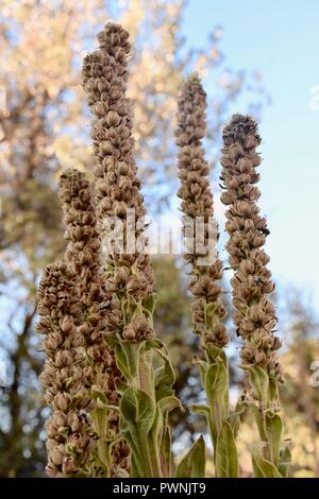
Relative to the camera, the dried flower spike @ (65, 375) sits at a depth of 1.083 m.
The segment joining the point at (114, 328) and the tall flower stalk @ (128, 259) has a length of 0.080 m.
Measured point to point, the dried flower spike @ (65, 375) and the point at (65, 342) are 0.039 m apart.
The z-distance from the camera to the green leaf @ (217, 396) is 1.166 m.
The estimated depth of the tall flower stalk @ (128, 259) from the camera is 1.148 m.
